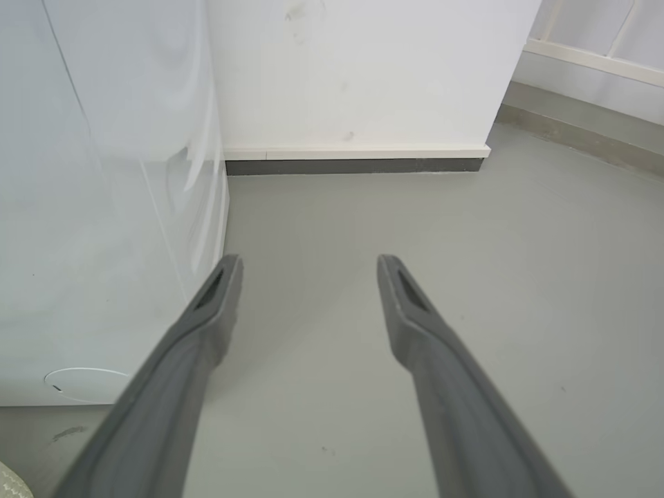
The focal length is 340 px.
1. Looking at this photo, what's the depth of the washing machine @ (x=70, y=208), in inches?
8.2 inches
2. With the spot at (x=23, y=274) as zero, what's the depth of the spot at (x=591, y=89), in inches?
40.3 inches
3. how much behind the spot at (x=364, y=209) is the spot at (x=643, y=67)
Give it in inches.
12.6 inches
4. distance camera the spot at (x=52, y=86)
Give it in inches.
6.2 inches
